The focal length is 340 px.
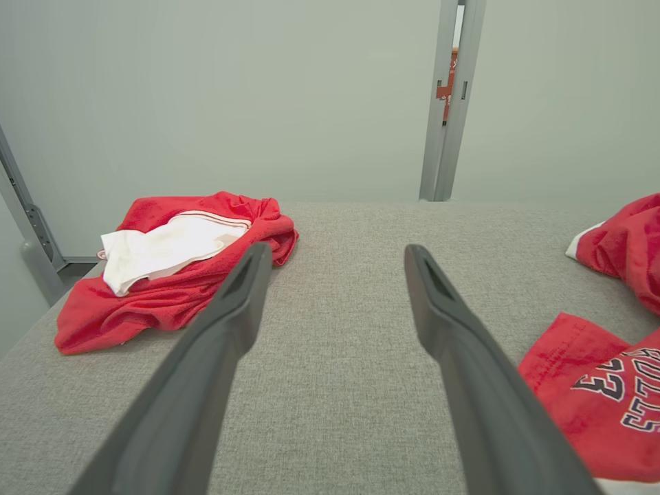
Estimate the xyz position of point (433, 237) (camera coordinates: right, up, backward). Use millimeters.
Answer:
(117, 12, -381)

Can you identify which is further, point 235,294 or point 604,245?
point 604,245

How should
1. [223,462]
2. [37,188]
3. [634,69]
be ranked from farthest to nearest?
[37,188]
[634,69]
[223,462]

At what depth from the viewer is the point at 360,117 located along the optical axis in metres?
0.699

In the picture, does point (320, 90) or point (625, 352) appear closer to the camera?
point (625, 352)

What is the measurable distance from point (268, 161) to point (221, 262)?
52.3 centimetres

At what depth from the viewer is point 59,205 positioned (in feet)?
2.667

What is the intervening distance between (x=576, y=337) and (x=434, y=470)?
0.141 metres

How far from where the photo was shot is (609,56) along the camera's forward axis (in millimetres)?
625

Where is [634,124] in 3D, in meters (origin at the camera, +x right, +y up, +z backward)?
(0.652, 0.262, -0.689)

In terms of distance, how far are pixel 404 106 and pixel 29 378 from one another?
2.310ft

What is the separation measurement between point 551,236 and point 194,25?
0.697 m

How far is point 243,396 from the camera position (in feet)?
0.736

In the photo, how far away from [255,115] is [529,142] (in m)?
0.593

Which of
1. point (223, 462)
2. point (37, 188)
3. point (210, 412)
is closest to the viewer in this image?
point (210, 412)

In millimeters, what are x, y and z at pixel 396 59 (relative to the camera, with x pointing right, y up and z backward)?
(130, 369, -641)

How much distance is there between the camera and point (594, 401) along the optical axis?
0.626 feet

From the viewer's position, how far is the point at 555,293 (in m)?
0.294

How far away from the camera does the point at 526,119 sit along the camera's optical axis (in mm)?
692

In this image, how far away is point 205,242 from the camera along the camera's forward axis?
30.5 centimetres

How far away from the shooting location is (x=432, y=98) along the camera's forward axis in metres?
0.678

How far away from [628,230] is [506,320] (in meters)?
0.141

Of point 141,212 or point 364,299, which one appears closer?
point 364,299
